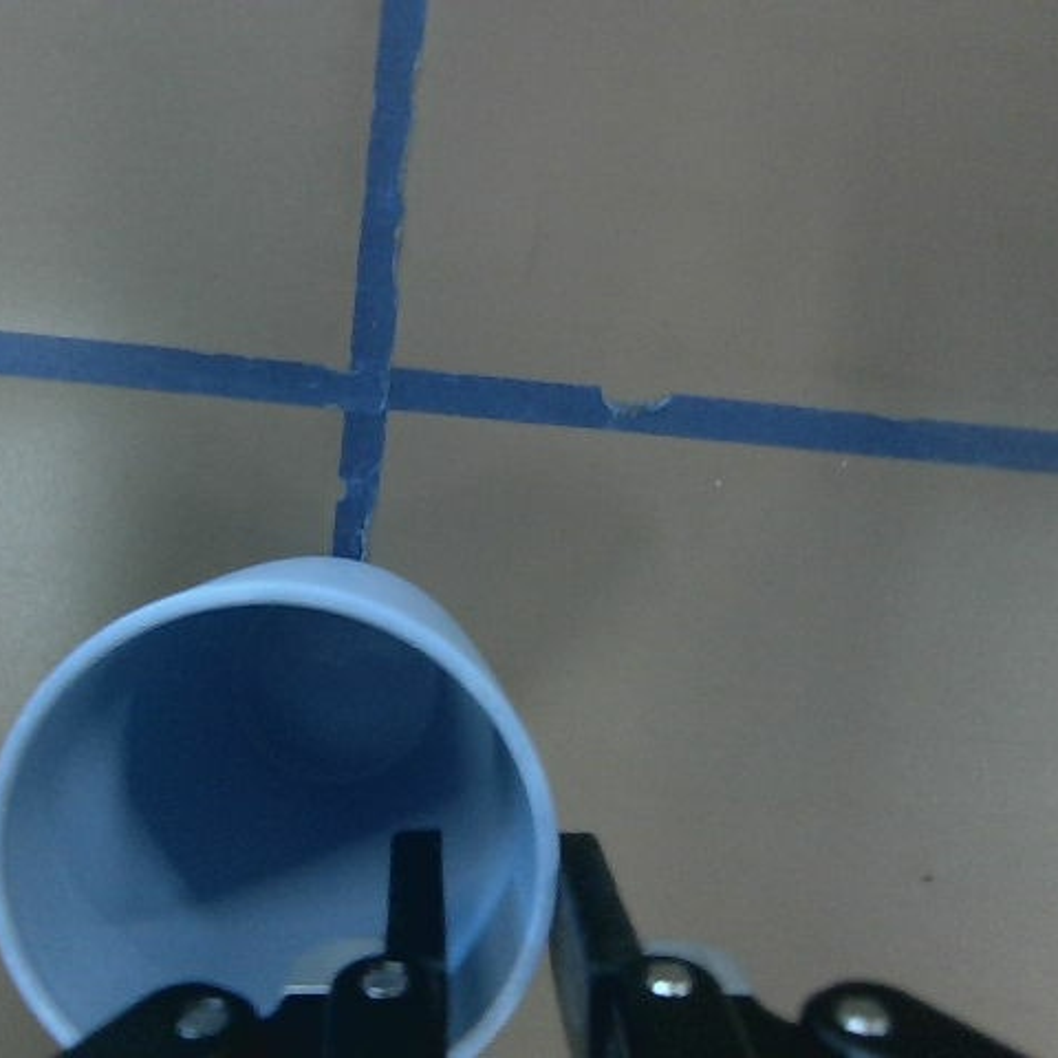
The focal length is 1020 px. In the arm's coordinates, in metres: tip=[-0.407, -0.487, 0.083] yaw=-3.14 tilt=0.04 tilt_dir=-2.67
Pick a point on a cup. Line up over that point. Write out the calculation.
Cup: at (210, 776)
Where the gripper would land: (493, 899)
Error right in the image ~ -0.053 m
Error up in the image ~ 0.003 m
Image right, in the arm's axes = (cos(yaw), sin(yaw)) = (cos(-3.14), sin(-3.14)) = (-1.000, -0.002)
Image up, in the arm's axes = (-sin(yaw), cos(yaw)) = (0.002, -1.000)
Move = error right * image right + error up * image up = -0.053 * (-1.000, -0.002) + 0.003 * (0.002, -1.000) = (0.053, -0.003) m
Target = tip + move = (-0.407, -0.487) + (0.053, -0.003) = (-0.354, -0.490) m
Distance to move = sqrt(0.053**2 + (-0.003)**2) = 0.053 m
Lined up before the move (within 0.02 m)? 0.053 >= 0.02, so no
